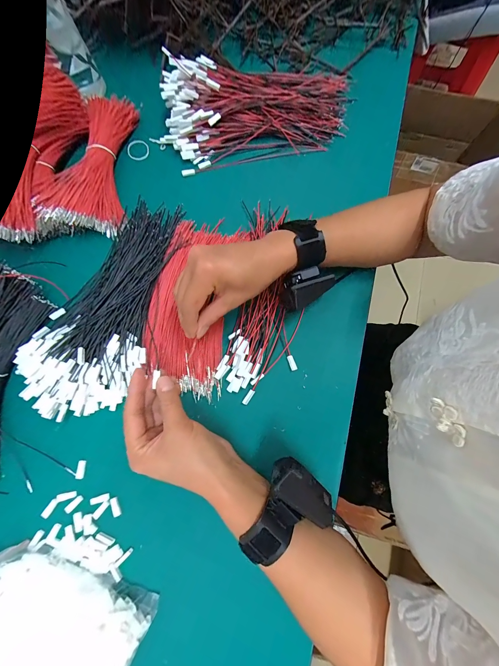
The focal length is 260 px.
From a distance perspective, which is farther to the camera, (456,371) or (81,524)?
(81,524)

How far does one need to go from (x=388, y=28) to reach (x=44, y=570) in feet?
3.052

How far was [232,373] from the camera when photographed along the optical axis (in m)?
0.322

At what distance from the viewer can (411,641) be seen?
17.9 centimetres

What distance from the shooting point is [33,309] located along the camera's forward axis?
34.6 centimetres

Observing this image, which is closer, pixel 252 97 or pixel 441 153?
pixel 252 97

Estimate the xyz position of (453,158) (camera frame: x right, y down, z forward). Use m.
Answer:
(0.995, -0.839, 1.215)

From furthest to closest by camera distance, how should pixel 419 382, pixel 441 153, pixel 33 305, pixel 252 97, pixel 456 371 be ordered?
pixel 441 153
pixel 252 97
pixel 33 305
pixel 419 382
pixel 456 371

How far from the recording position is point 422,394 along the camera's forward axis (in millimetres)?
236

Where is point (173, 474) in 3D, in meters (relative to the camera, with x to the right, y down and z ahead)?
(-0.066, 0.126, 0.230)

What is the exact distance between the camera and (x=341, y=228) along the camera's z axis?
0.981 feet

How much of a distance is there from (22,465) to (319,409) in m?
0.359

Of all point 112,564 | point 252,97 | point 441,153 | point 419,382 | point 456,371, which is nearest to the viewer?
point 456,371

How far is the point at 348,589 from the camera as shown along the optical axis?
0.726 ft

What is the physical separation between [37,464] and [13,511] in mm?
57

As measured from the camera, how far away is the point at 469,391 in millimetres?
187

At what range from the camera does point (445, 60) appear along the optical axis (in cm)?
121.6

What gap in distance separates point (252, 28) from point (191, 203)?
29.2 cm

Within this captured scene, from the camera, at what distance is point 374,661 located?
0.195 m

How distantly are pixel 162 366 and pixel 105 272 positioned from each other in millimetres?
161

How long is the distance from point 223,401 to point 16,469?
25.5 cm

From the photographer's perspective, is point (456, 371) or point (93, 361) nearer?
point (456, 371)

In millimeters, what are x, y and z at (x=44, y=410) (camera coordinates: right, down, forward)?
(-230, 89, 309)
